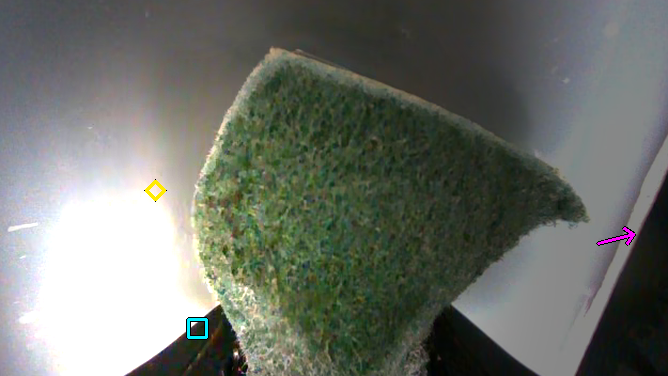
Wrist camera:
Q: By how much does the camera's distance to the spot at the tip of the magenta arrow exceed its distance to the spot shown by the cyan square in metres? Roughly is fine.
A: Roughly 0.02 metres
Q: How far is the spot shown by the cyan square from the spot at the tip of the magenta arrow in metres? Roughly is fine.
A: Roughly 0.11 metres
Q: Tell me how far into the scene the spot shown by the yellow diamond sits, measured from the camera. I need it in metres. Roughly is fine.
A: Roughly 0.08 metres
